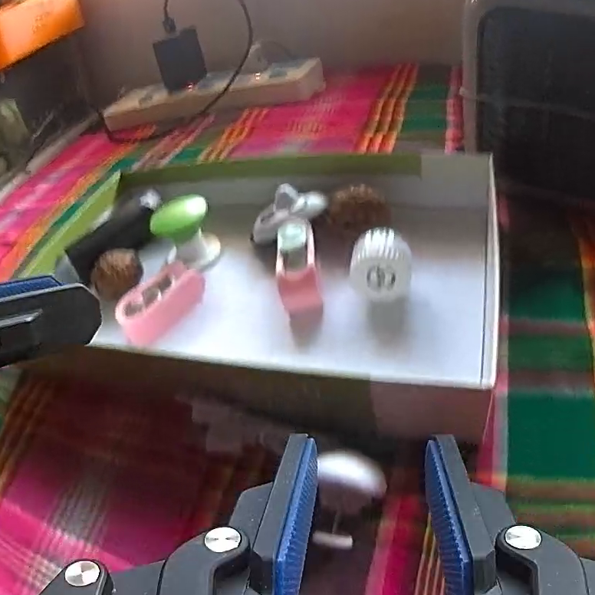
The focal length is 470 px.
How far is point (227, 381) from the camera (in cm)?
15.9
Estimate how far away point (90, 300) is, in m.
0.125
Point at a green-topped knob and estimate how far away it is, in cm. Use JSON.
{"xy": [179, 215], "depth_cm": 22.9}
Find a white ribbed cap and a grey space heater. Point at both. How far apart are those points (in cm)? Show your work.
White ribbed cap: pixel (382, 277), depth ≈ 20.2 cm
Grey space heater: pixel (573, 85), depth ≈ 19.2 cm
Gap across the image ≈ 13.5 cm
Depth gap = 20.2 - 19.2 = 1.0 cm
Straight-line distance = sqrt(gap across the image^2 + depth gap^2) = sqrt(13.5^2 + 1.0^2) = 13.5 cm
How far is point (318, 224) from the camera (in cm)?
25.7
